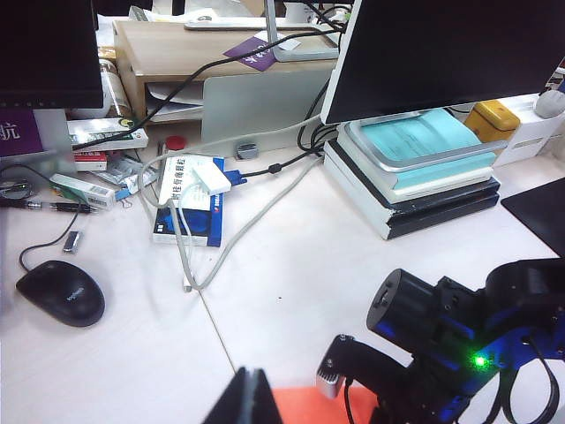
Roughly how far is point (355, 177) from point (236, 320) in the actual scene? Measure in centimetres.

33.5 cm

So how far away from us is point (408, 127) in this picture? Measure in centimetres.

76.6 cm

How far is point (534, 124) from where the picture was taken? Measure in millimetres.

856 mm

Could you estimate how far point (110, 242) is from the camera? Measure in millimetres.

571 mm

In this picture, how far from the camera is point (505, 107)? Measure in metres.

0.824 m

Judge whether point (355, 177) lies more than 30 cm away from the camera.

yes

